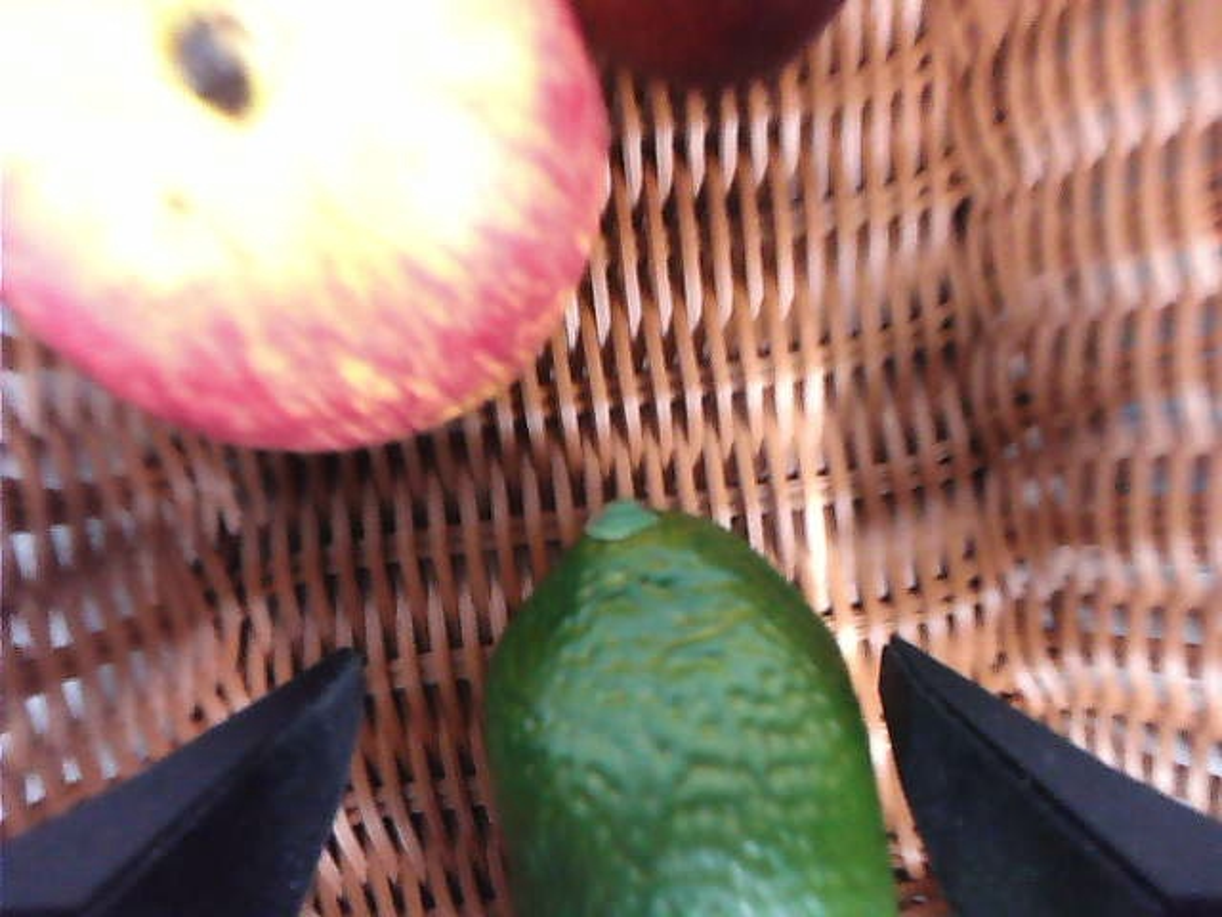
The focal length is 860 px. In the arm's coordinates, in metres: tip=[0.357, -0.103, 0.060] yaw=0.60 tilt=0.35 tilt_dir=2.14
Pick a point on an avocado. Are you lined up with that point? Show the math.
Avocado: at (678, 734)
Going straight down, the gripper lands at: (632, 668)
Offset right in the picture ≈ 0.004 m
Offset up in the picture ≈ -0.001 m
Picture right, in the arm's axes = (cos(yaw), sin(yaw)) = (cos(0.60), sin(0.60)) = (0.825, 0.565)
Picture up, in the arm's axes = (-sin(yaw), cos(yaw)) = (-0.565, 0.825)
Move = offset right * picture right + offset up * picture up = 0.004 * (0.825, 0.565) + (-0.001) * (-0.565, 0.825) = (0.004, 0.001) m
Goal = tip + move = (0.357, -0.103) + (0.004, 0.001) = (0.361, -0.102) m
Distance to move = sqrt(0.004^2 + 0.001^2) = 0.004 m
Lined up (within 0.02 m)? 0.004 < 0.02, so yes
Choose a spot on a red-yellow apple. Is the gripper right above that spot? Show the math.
Red-yellow apple: at (289, 213)
Going straight down, the gripper lands at: (632, 668)
Offset right in the picture ≈ -0.032 m
Offset up in the picture ≈ 0.052 m
Picture right, in the arm's axes = (cos(yaw), sin(yaw)) = (cos(0.60), sin(0.60)) = (0.825, 0.565)
Picture up, in the arm's axes = (-sin(yaw), cos(yaw)) = (-0.565, 0.825)
Move = offset right * picture right + offset up * picture up = -0.032 * (0.825, 0.565) + 0.052 * (-0.565, 0.825) = (-0.056, 0.025) m
Goal = tip + move = (0.357, -0.103) + (-0.056, 0.025) = (0.301, -0.078) m
Distance to move = sqrt((-0.056)^2 + 0.025^2) = 0.061 m
Lined up (within 0.02 m)? 0.061 >= 0.02, so no
